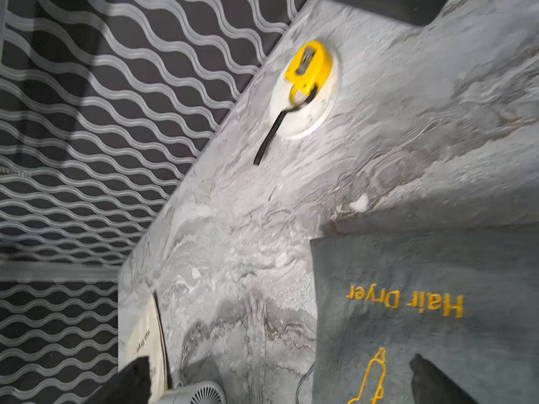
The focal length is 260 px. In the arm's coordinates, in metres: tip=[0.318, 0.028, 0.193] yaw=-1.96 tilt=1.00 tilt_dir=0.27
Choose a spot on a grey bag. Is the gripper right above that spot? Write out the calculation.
Grey bag: at (483, 299)
Going straight down, the gripper lands at: (406, 342)
Offset right in the picture ≈ 0.046 m
Offset up in the picture ≈ 0.027 m
Picture right, in the arm's axes = (cos(yaw), sin(yaw)) = (cos(-1.96), sin(-1.96)) = (-0.379, -0.925)
Picture up, in the arm's axes = (-sin(yaw), cos(yaw)) = (0.925, -0.379)
Move = offset right × picture right + offset up × picture up = 0.046 × (-0.379, -0.925) + 0.027 × (0.925, -0.379) = (0.008, -0.053) m
Goal = tip + move = (0.318, 0.028) + (0.008, -0.053) = (0.326, -0.025) m
Distance to move = √(0.008² + (-0.053)²) = 0.054 m
Lined up (within 0.02 m)? 0.054 ≥ 0.02, so no
